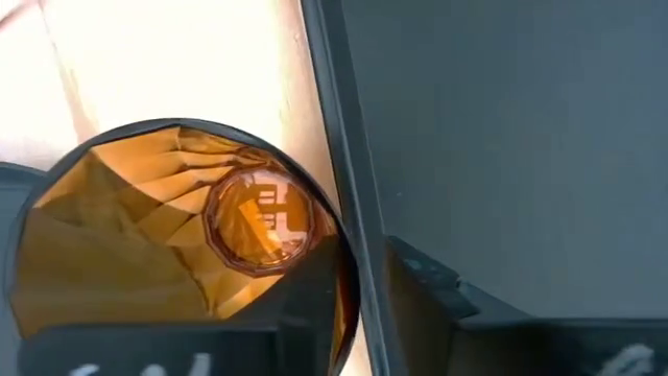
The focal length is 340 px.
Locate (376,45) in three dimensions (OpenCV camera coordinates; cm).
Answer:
(2.3, -7.7, 18.0)

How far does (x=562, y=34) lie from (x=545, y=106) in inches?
1.52

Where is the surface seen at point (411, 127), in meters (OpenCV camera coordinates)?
(0.043, -0.034, 0.184)

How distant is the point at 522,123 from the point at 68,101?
249 mm

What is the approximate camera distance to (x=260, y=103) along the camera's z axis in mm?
184

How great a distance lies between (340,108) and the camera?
0.168 m

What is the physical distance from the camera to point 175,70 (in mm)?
182

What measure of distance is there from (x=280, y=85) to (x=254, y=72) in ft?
0.051

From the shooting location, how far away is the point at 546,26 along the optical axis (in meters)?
0.180

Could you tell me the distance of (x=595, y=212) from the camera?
0.619ft

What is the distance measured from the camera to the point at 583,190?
0.188 metres

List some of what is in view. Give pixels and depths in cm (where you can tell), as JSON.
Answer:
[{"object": "tray", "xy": [371, 251], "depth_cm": 17.8}, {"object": "wall", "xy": [360, 188], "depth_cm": 17.6}, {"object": "cup", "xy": [115, 251]}]

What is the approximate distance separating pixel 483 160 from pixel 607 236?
8.5cm

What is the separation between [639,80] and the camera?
183 millimetres

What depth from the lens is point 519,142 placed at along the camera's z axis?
0.185m

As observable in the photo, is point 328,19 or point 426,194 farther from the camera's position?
point 426,194

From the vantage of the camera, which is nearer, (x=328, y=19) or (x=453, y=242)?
(x=328, y=19)
